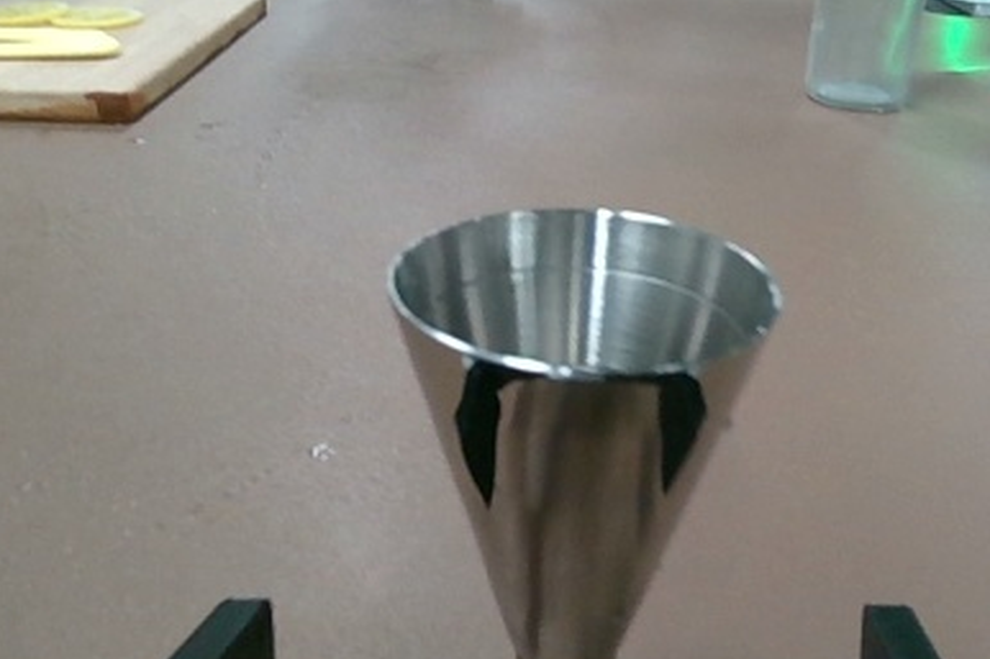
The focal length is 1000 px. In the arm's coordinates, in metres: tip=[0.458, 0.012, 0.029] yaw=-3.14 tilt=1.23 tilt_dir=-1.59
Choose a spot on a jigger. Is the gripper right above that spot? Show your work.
Jigger: at (583, 339)
Spot straight below the gripper: (572, 623)
Error right in the picture: about 0.000 m
Error up in the picture: about -0.004 m
Picture right, in the arm's axes = (cos(yaw), sin(yaw)) = (cos(-3.14), sin(-3.14)) = (-1.000, -0.002)
Picture up, in the arm's axes = (-sin(yaw), cos(yaw)) = (0.002, -1.000)
Move = error right * picture right + error up * picture up = 0.000 * (-1.000, -0.002) + (-0.004) * (0.002, -1.000) = (0.000, 0.004) m
Goal = tip + move = (0.458, 0.012) + (0.000, 0.004) = (0.458, 0.016) m
Distance to move = sqrt(0.000^2 + 0.004^2) = 0.004 m
Lined up (within 0.02 m)? 0.004 < 0.02, so yes
